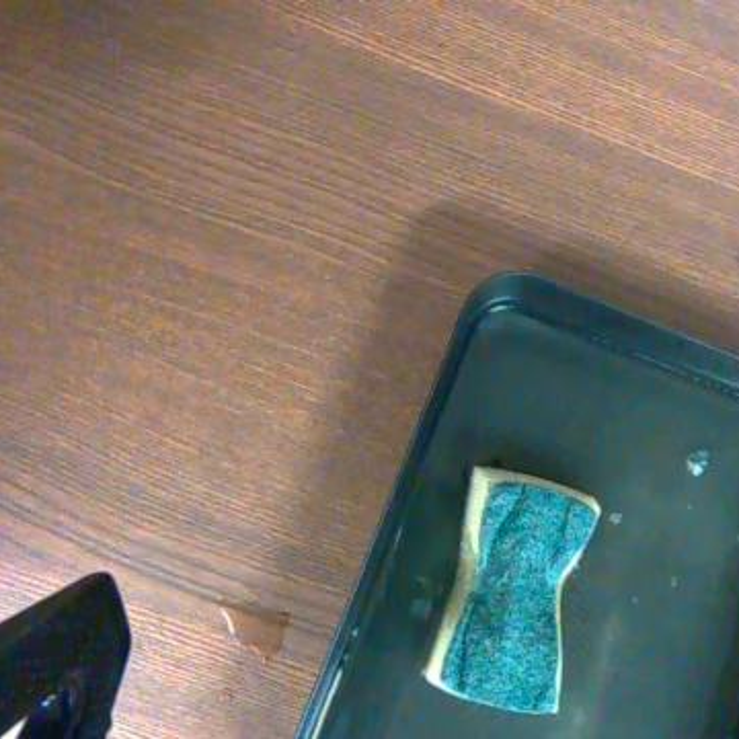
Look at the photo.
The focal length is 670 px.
> Along the approach axis only, how far from the fingertips to the black tray at (703, 565)?
A) 118 millimetres
B) 167 millimetres
C) 59 millimetres
D) 84 millimetres
B
> What's the horizontal offset of the black tray at (703, 565) from the tool tip in this view?
A) left by 113 millimetres
B) right by 113 millimetres
B
